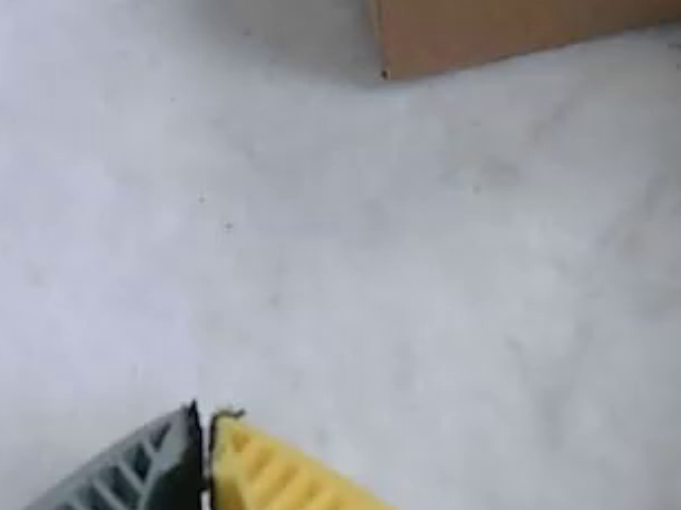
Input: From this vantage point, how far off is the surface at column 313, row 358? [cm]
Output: It's roughly 18.1 centimetres from the lens.
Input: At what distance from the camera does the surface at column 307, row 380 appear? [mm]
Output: It's roughly 179 millimetres from the lens.
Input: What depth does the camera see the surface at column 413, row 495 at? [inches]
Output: Its depth is about 6.6 inches.
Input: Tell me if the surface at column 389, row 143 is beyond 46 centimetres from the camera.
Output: No.
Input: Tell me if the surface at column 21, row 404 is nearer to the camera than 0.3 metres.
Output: Yes.
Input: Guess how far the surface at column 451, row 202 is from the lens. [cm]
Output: About 19.1 centimetres.
